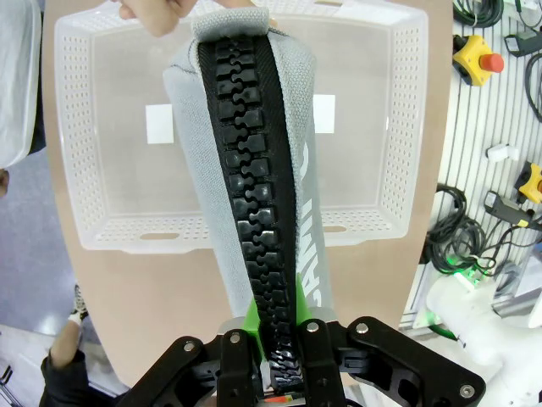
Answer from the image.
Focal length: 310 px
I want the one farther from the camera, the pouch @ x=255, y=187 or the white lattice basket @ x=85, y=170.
The white lattice basket
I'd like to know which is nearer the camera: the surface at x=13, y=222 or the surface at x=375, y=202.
The surface at x=375, y=202
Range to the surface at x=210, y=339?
0.515 metres
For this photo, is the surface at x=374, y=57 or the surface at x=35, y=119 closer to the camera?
The surface at x=374, y=57
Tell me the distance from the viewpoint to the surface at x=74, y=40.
0.274 metres
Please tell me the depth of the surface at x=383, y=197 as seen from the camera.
0.423 metres
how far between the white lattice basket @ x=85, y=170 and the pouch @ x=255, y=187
0.346 metres
